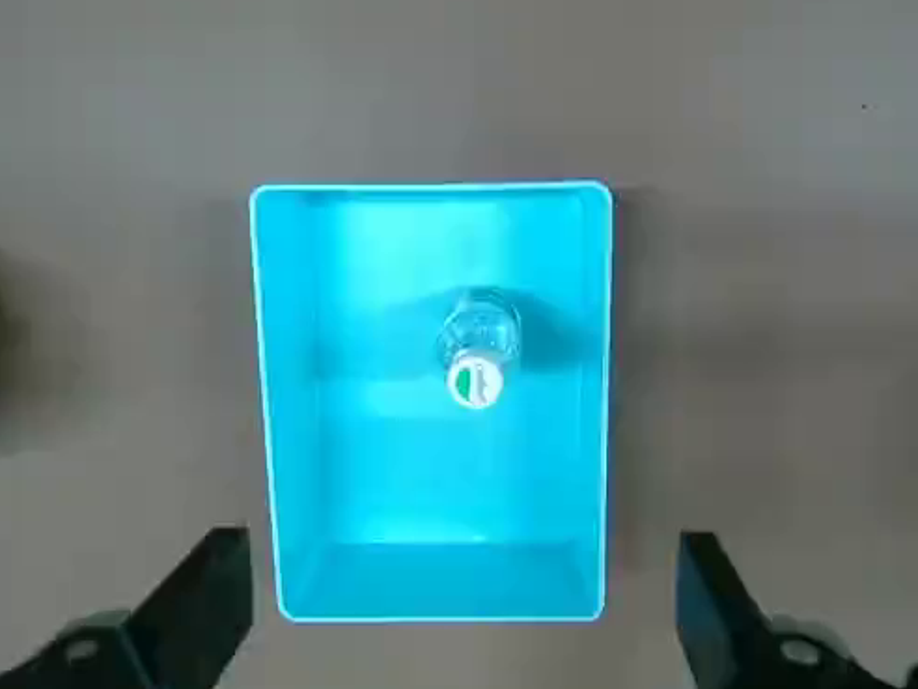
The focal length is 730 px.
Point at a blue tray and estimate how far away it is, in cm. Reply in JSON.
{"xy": [422, 506], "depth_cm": 62.6}
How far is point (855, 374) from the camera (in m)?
0.606
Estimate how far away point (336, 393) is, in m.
0.607
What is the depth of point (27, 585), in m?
0.642
